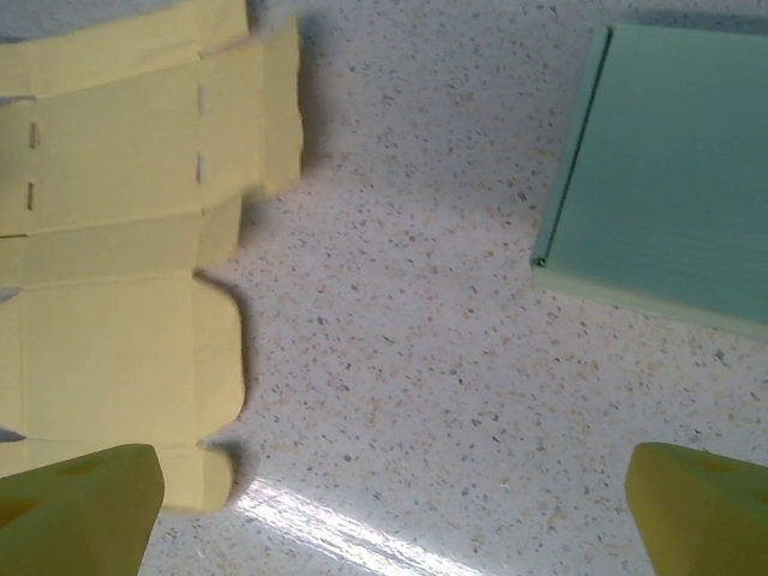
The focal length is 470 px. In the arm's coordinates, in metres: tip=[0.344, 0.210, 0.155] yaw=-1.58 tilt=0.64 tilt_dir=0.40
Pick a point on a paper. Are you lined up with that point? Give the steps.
Paper: pixel (153, 123)
Spot straight below the gripper: (474, 396)
Error right in the image: about -0.204 m
Error up in the image: about 0.171 m
Image right, in the arm's axes = (cos(yaw), sin(yaw)) = (cos(-1.58), sin(-1.58)) = (-0.009, -1.000)
Image up, in the arm's axes = (-sin(yaw), cos(yaw)) = (1.000, -0.009)
Move = error right * image right + error up * image up = -0.204 * (-0.009, -1.000) + 0.171 * (1.000, -0.009) = (0.173, 0.202) m
Goal = tip + move = (0.344, 0.210) + (0.173, 0.202) = (0.517, 0.412) m
Distance to move = sqrt(0.173^2 + 0.202^2) = 0.266 m
Lined up (within 0.02 m)? 0.266 >= 0.02, so no
